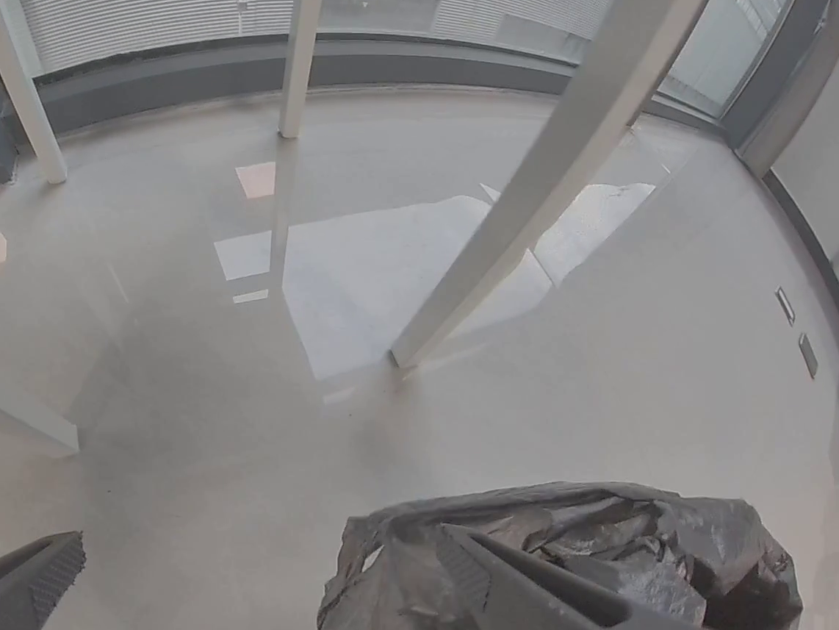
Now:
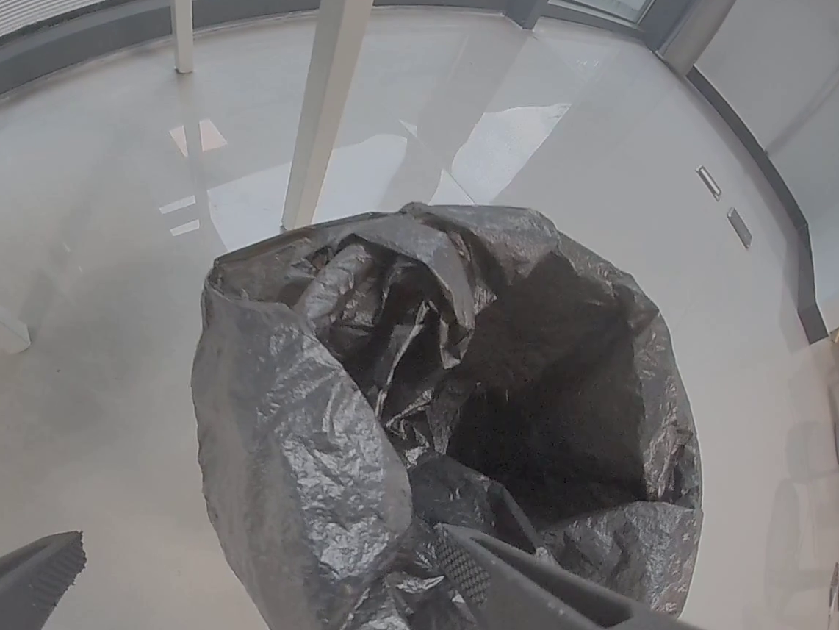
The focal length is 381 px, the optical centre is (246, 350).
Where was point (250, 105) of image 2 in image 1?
[359, 189]
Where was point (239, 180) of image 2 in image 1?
[344, 283]
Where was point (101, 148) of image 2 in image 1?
[187, 214]
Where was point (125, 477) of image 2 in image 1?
out of view
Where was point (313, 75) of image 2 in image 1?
[495, 210]
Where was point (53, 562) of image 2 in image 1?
on the gripper
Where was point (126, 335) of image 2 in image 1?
[195, 462]
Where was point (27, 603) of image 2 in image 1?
on the gripper
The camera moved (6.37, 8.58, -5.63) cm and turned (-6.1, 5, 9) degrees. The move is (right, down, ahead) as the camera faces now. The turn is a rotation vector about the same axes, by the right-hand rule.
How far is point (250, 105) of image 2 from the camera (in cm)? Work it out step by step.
Match in image 1: (359, 189)
Lens distortion: too large to triangulate
Depth ≈ 50.5 cm
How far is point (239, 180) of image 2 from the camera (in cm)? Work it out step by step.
Match in image 1: (344, 283)
Lens distortion: too large to triangulate
Depth ≈ 45.5 cm
